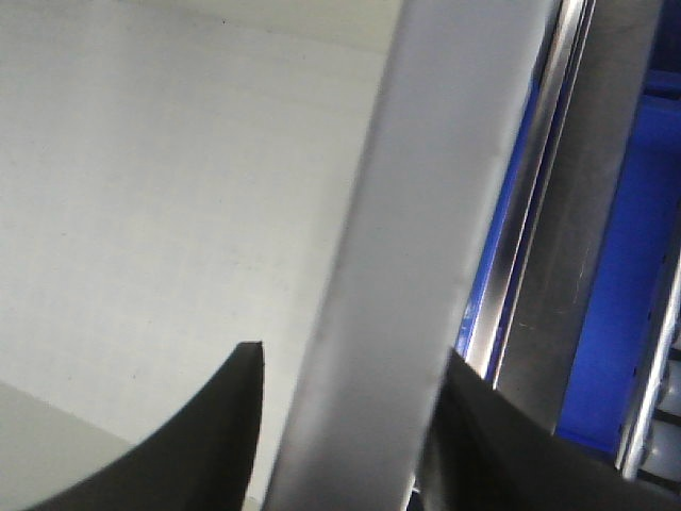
Work out how far point (x=150, y=51) is from the camera's viewpoint. Tell me briefly.
=> Somewhere near 319 millimeters.
Work out how far point (x=17, y=37) is from the camera's viewpoint. Tell me briefly.
=> Somewhere near 344 millimeters.
Work out how far point (x=540, y=285) is from the camera's viewpoint. Tell me briefly.
=> Somewhere near 277 millimeters.
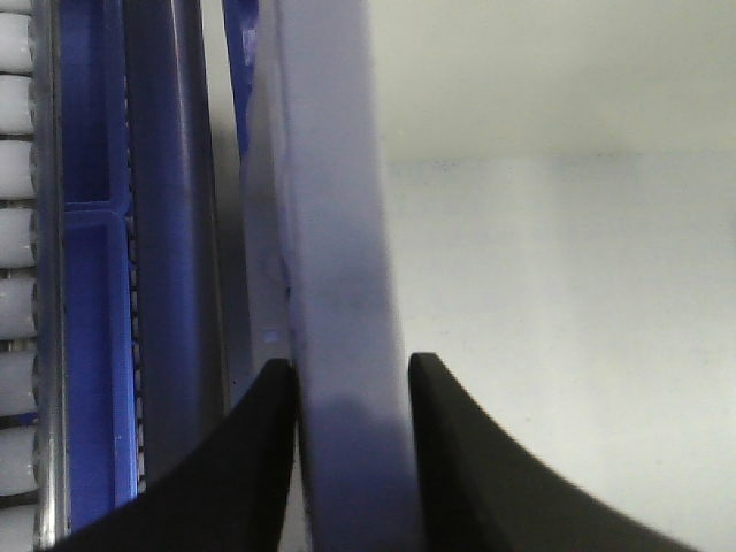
Work out how far point (x=475, y=407) is from the camera's viewpoint. Tell me briefly.
=> Somewhere near 97 millimeters.
Work out how far point (x=653, y=312) is from the camera's viewpoint. Tell me briefly.
=> Somewhere near 338 millimeters.
Work out how far point (x=702, y=278) is from the camera's viewpoint. Tell me briefly.
=> Somewhere near 345 millimeters.
